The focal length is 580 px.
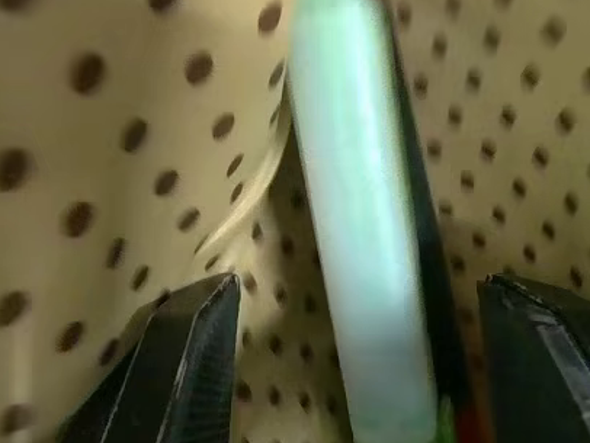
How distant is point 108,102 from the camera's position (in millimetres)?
65

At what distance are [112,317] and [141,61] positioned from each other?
3.3 cm

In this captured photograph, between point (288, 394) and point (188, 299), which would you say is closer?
point (188, 299)

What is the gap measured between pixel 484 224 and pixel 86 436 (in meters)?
0.081

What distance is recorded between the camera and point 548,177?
0.098 meters

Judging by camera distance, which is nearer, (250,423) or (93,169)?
(93,169)

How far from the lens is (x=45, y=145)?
62mm

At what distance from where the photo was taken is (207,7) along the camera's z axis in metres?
0.069

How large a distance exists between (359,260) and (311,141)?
0.077ft

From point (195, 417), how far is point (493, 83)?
7.5cm

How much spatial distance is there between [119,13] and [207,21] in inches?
0.46

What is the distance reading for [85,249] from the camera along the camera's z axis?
2.67 inches

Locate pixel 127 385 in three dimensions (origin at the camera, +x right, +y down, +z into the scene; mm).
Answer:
(-21, 20, 70)

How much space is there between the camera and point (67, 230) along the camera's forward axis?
0.213 feet

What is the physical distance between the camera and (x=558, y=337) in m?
0.074

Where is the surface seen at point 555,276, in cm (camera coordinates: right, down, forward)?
(4.6, 1.0, 10.0)

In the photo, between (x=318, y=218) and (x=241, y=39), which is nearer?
(x=241, y=39)

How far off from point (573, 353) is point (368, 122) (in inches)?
1.96

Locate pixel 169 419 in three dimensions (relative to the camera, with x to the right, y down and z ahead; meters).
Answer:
(-0.014, 0.023, 0.065)

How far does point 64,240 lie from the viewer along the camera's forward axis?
0.065 m

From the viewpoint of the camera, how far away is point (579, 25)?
84 millimetres
